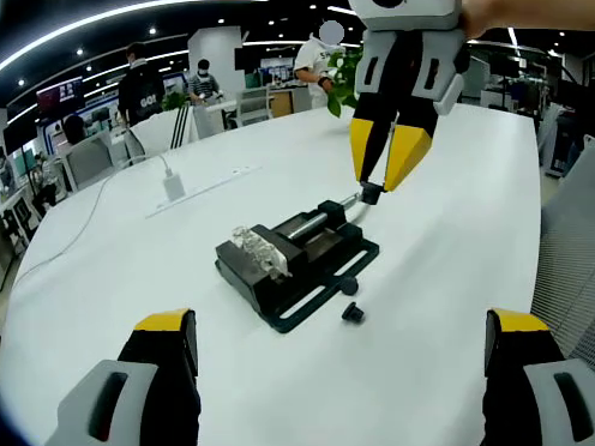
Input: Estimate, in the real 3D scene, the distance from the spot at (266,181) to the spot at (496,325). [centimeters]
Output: I get 47.9 cm.
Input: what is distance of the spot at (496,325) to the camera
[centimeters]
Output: About 7.5 cm.
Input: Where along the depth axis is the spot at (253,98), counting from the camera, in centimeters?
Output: Approximately 312.4 cm.
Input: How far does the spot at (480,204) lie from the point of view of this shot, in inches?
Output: Depth: 13.0 in.
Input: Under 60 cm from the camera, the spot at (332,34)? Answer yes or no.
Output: no
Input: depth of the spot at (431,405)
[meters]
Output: Somewhere near 0.127 m.
